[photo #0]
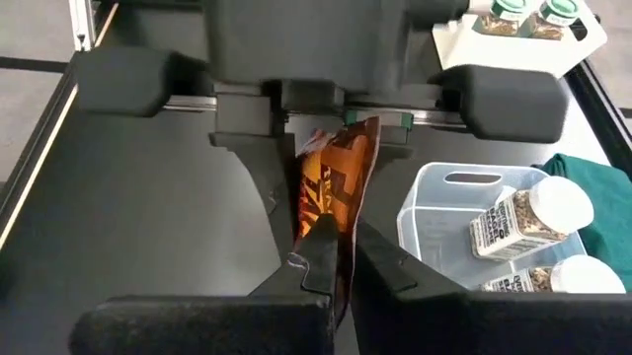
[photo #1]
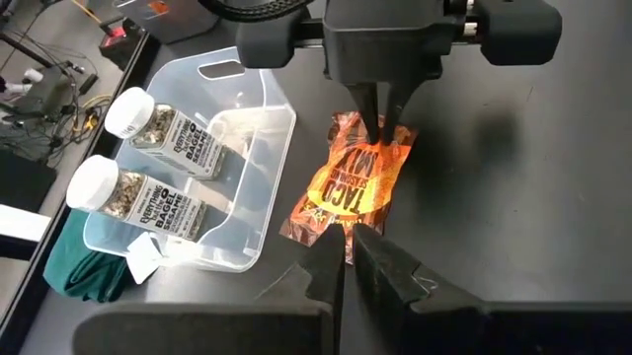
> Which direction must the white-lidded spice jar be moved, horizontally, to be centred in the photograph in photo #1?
right
